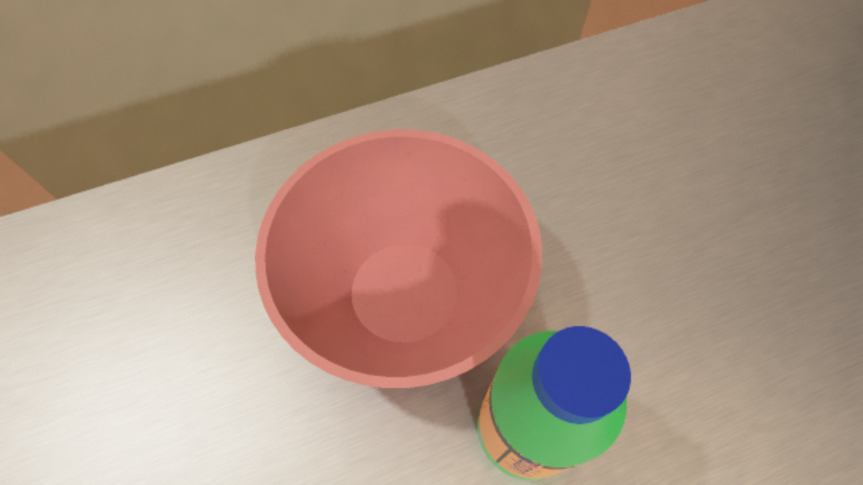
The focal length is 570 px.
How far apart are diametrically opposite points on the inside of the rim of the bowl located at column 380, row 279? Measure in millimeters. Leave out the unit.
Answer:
127
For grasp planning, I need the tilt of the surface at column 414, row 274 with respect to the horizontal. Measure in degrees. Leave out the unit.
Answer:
0
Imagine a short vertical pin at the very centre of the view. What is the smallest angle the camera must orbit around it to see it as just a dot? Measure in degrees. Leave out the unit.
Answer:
26
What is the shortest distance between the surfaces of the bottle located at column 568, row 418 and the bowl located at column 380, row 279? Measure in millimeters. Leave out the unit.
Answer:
6
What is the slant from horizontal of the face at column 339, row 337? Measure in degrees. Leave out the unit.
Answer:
59
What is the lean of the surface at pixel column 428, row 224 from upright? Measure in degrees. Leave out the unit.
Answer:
34
